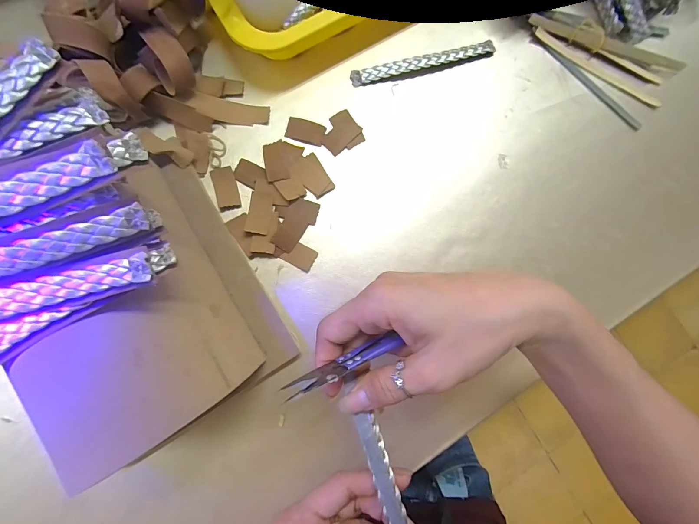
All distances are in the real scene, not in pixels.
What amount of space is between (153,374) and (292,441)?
0.463 ft

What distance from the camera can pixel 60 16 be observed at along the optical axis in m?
0.25

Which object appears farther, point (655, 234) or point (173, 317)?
point (655, 234)

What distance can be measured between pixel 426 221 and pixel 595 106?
203 mm

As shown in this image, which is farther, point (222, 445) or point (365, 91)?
point (365, 91)

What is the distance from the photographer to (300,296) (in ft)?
0.95

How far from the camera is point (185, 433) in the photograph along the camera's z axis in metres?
0.27

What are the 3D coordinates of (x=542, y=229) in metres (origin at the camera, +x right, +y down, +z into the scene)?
(0.176, -0.029, 0.310)

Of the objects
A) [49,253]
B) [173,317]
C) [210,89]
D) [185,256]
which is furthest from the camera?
[210,89]

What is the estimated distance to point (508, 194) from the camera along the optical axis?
31.0cm

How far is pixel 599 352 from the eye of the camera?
176 mm

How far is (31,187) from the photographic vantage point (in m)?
0.15

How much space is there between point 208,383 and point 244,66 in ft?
0.89

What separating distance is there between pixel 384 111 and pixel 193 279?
0.22 metres

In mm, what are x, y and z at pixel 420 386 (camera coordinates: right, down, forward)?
(37, 65, 178)

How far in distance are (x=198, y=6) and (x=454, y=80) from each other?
9.08 inches

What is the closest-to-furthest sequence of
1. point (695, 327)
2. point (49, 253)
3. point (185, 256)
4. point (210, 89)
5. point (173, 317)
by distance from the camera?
1. point (49, 253)
2. point (173, 317)
3. point (185, 256)
4. point (210, 89)
5. point (695, 327)

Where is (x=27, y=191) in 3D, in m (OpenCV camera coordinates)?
(-0.139, -0.030, 0.147)

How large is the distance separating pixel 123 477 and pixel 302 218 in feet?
0.80

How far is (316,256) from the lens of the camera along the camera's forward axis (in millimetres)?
293

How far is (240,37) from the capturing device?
0.891ft

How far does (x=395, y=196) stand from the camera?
30.3cm

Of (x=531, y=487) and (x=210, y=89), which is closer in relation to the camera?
(x=210, y=89)
